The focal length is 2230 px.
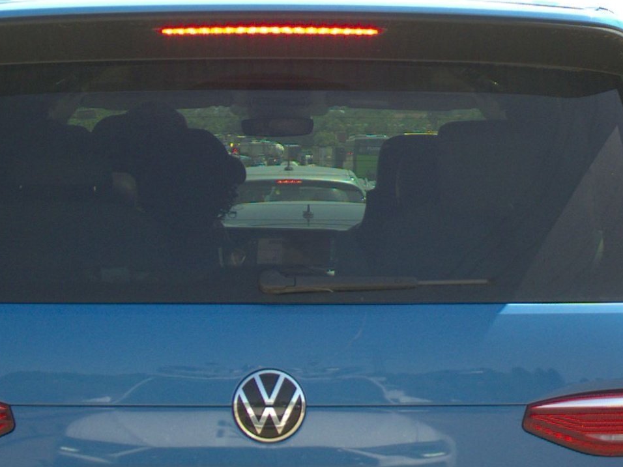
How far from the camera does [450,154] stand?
13.7ft

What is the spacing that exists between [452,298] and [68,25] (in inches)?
34.6

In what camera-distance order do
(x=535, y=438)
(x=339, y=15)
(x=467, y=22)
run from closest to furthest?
(x=535, y=438)
(x=339, y=15)
(x=467, y=22)

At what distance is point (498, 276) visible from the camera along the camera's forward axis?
4.27 metres

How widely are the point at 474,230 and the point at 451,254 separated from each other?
9 centimetres

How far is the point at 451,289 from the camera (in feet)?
13.4

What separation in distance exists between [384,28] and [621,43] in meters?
0.47

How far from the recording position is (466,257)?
4.22 metres

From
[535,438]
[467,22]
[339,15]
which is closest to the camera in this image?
[535,438]

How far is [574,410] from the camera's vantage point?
4045 millimetres

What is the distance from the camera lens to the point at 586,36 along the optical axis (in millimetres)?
4157

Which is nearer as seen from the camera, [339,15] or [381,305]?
[381,305]

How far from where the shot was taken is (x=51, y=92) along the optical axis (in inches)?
160

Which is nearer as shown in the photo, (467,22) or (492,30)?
(492,30)

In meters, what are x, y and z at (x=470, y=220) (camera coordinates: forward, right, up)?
(4.10, 0.29, 0.02)

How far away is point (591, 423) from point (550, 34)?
733 mm

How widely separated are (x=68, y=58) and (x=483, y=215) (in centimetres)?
83

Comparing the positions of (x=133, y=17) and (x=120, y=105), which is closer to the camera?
(x=120, y=105)

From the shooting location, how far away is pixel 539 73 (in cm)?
406

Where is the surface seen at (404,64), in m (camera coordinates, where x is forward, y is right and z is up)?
(4.09, 0.17, 0.31)

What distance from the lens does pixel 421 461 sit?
4.03 metres

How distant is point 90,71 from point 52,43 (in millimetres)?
105

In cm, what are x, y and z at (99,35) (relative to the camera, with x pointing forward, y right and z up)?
(402, -38, 35)
